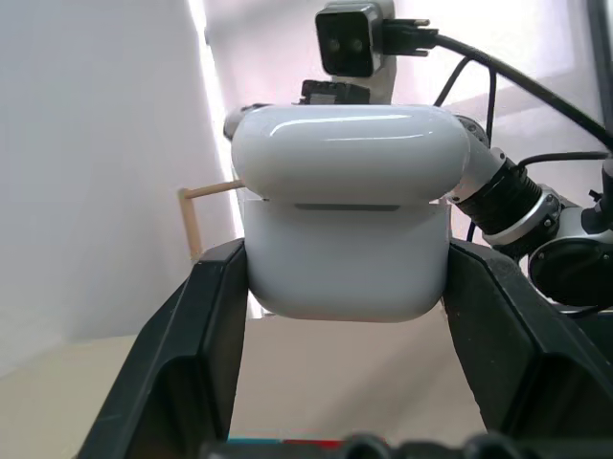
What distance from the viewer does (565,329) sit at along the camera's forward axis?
0.061 m

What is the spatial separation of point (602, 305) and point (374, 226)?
30.2 cm

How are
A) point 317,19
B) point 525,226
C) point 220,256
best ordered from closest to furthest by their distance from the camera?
point 220,256
point 317,19
point 525,226

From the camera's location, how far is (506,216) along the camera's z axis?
0.304 m

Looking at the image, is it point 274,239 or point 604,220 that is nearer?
point 274,239

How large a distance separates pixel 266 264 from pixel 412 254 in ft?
0.112

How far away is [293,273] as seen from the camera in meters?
0.090

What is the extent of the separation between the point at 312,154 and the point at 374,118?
14 millimetres

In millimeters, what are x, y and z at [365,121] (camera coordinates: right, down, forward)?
(12, -22, 75)

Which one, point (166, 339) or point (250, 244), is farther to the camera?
point (250, 244)

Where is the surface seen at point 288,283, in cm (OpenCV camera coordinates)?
(-0.4, 1.3, 9.0)

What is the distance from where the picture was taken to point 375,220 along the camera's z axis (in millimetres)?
86

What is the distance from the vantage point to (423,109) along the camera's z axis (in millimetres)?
75

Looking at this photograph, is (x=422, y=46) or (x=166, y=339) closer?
(x=166, y=339)

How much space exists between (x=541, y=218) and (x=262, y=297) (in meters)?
0.286

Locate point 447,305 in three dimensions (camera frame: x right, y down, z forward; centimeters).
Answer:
(3.4, 1.8, 9.0)

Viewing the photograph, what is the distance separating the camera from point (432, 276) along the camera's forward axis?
0.086 metres

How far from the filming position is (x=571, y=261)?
0.922 feet

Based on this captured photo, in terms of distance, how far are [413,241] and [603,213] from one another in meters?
0.277

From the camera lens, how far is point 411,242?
8.6 centimetres

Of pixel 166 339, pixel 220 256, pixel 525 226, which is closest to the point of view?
pixel 166 339

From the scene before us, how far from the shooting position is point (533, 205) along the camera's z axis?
0.298 m

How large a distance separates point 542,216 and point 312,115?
28.8cm
